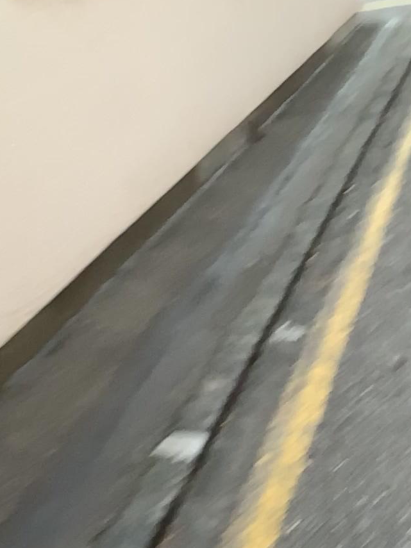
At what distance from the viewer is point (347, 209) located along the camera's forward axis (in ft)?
15.1

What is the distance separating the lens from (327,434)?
2.70 metres

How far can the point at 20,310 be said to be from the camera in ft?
11.0

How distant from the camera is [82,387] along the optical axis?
312 cm

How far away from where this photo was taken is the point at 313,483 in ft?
8.16

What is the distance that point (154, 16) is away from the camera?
15.8 ft

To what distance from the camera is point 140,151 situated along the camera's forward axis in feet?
15.0

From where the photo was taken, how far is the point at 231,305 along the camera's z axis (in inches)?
144

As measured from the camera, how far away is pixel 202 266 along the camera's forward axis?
406 centimetres
